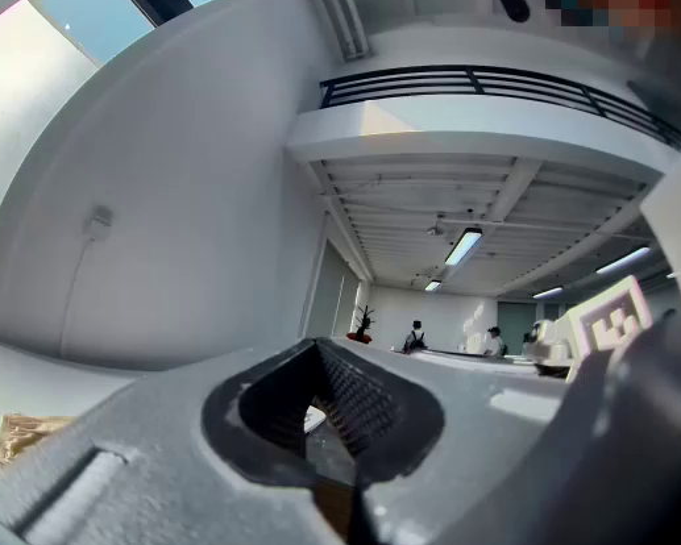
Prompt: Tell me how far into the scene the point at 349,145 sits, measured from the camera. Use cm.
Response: 126.6

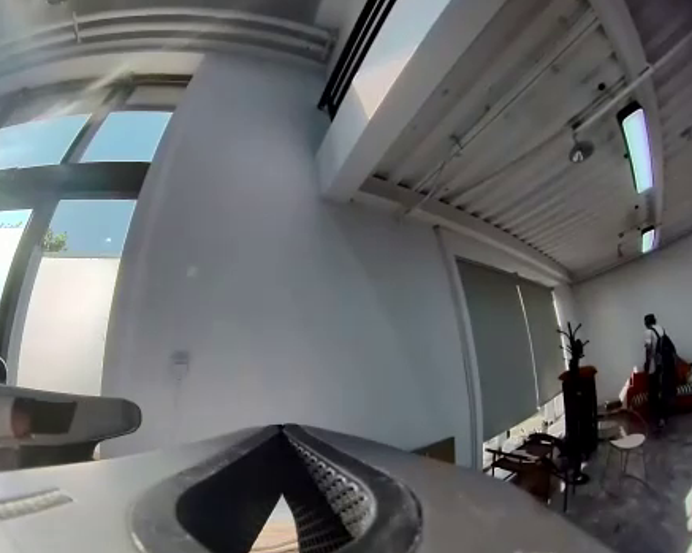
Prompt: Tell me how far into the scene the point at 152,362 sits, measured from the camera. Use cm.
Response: 78.6

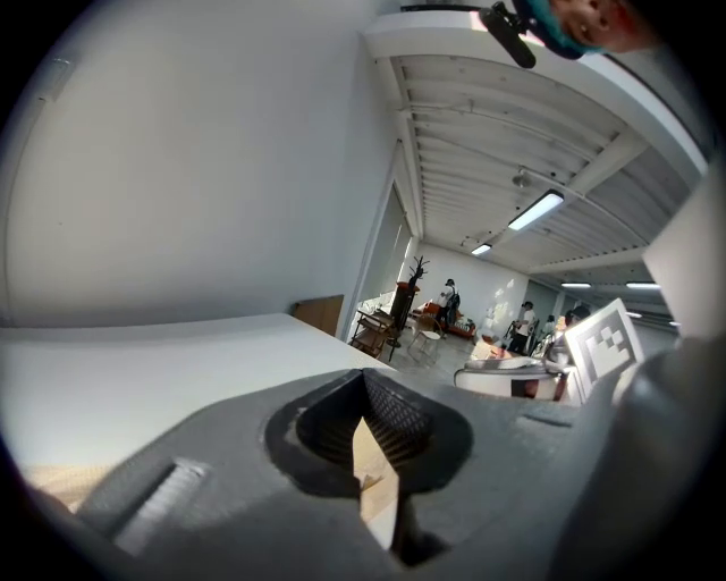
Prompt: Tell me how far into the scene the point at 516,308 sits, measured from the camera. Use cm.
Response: 441.5

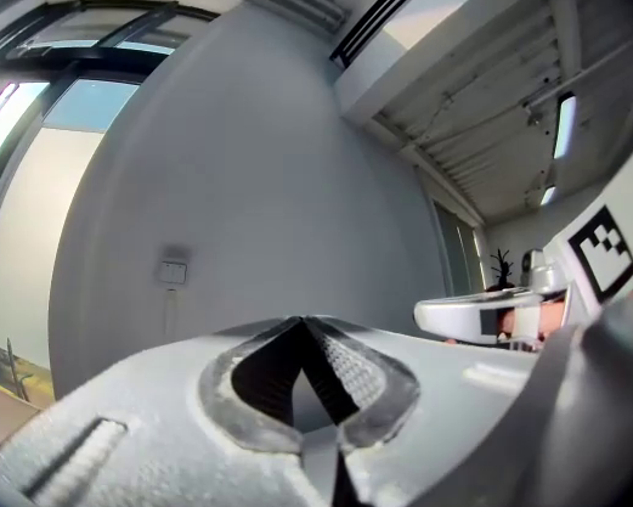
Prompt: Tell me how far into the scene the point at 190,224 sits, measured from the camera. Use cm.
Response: 48.9

